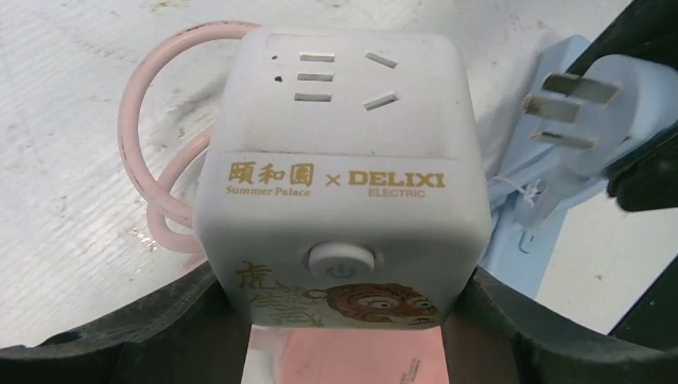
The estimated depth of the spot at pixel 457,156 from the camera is 0.087 metres.
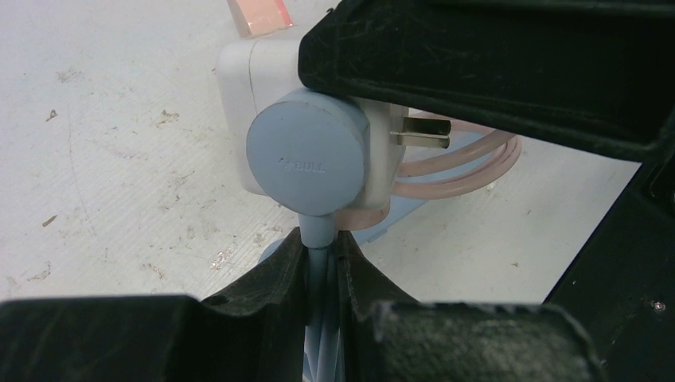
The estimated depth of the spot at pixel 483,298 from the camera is 0.293 metres.
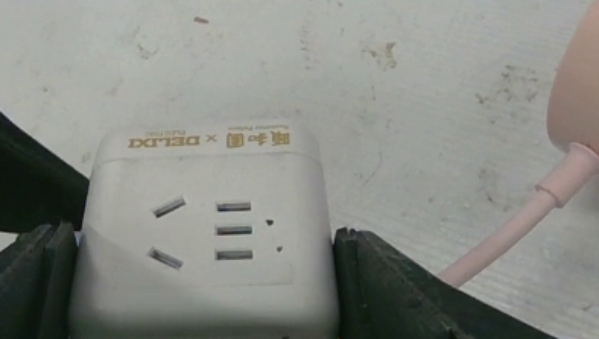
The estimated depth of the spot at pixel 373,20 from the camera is 0.349 metres.
